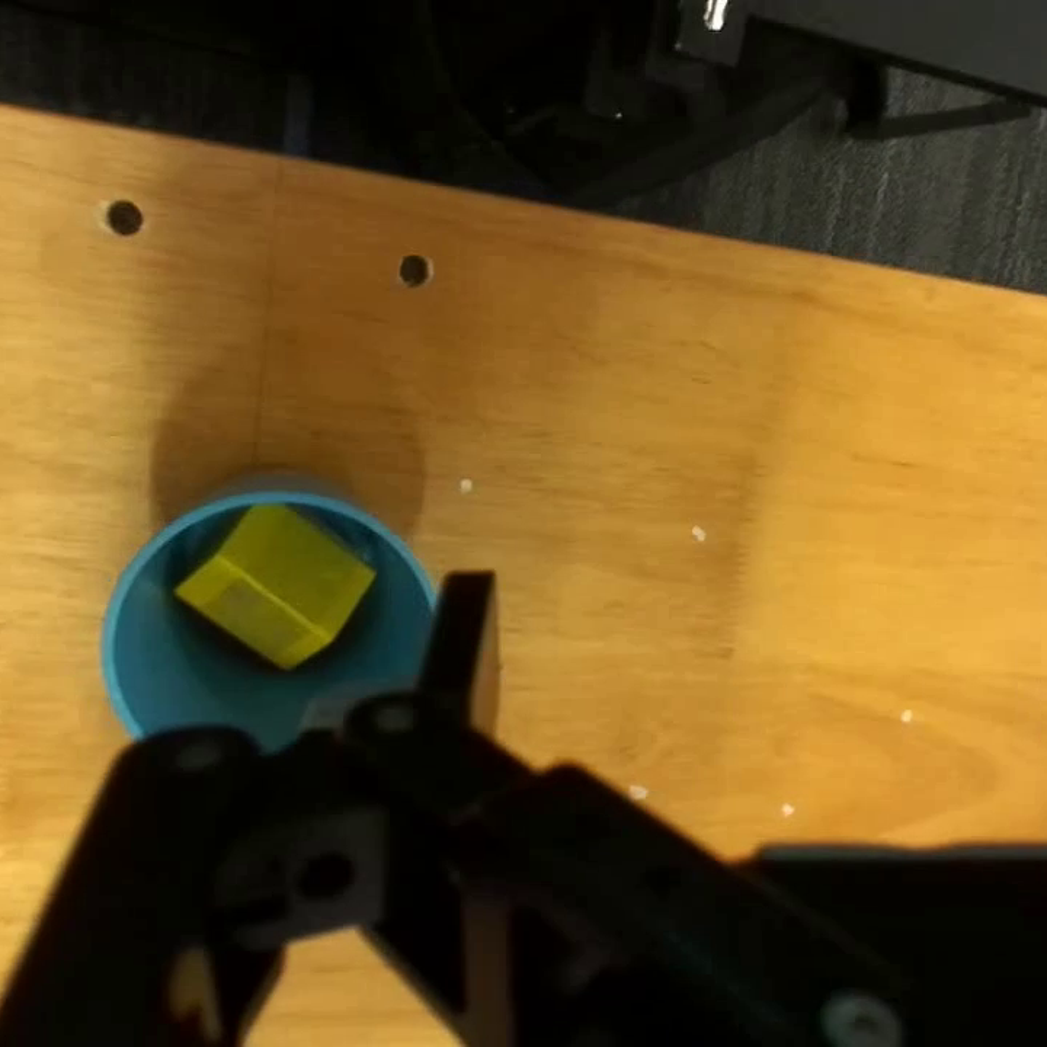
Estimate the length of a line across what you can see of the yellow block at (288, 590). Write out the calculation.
Actual span ~ 4.2 cm
Edges: (220, 541), (342, 629)
Apparent span = sqrt((342 - 220)**2 + (629 - 541)**2) = 150 px
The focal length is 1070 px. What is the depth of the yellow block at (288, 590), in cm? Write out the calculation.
Distance from the camera = focal length * actual span / apparent span = 1070 * 4.2 / 150 = 30.0 cm
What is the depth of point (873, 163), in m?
1.146
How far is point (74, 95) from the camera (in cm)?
90.3
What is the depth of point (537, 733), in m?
0.371
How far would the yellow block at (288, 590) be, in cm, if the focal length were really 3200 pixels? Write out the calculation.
Distance from the camera = focal length * actual span / apparent span = 3200 * 4.2 / 150 = 89.6 cm
